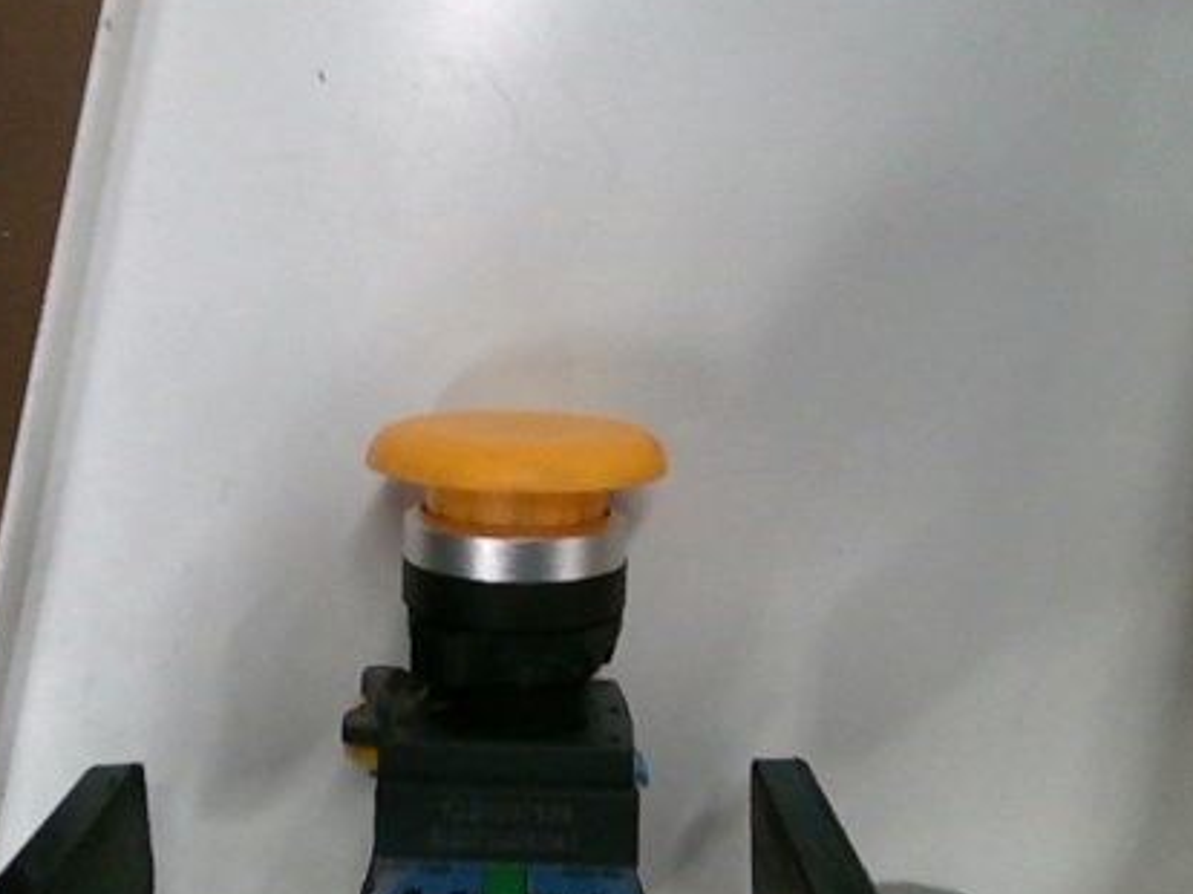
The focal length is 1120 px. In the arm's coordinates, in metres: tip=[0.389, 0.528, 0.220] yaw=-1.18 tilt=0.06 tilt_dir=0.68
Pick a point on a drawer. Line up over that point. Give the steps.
Drawer: at (894, 116)
Where the gripper would land: (449, 788)
Offset right in the picture ~ 0.066 m
Offset up in the picture ~ 0.098 m
Picture right, in the arm's axes = (cos(yaw), sin(yaw)) = (cos(-1.18), sin(-1.18)) = (0.381, -0.925)
Picture up, in the arm's axes = (-sin(yaw), cos(yaw)) = (0.925, 0.381)
Move = offset right * picture right + offset up * picture up = 0.066 * (0.381, -0.925) + 0.098 * (0.925, 0.381) = (0.116, -0.024) m
Goal = tip + move = (0.389, 0.528) + (0.116, -0.024) = (0.505, 0.504) m
Length of the move = sqrt(0.116**2 + (-0.024)**2) = 0.118 m
Lined up before moving (within 0.02 m)? 0.118 >= 0.02, so no
